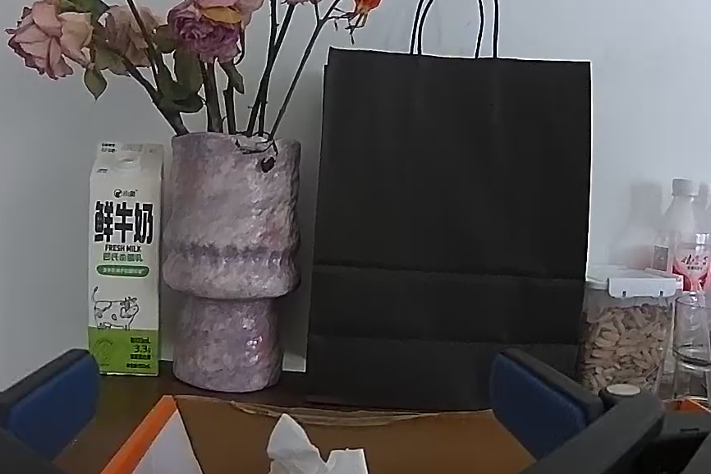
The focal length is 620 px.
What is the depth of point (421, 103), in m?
0.55
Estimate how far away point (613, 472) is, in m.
0.07
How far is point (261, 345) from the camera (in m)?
0.57
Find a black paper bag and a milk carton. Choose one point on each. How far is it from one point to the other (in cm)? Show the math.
Black paper bag: at (454, 167), depth ≈ 54.0 cm
Milk carton: at (126, 174), depth ≈ 58.2 cm
Offset in the image plane ≈ 30.8 cm
Depth offset = 58.2 − 54.0 = 4.2 cm
Distance = √(offset in the image plane² + depth offset²) = √(30.8² + 4.2²) = 31.1 cm
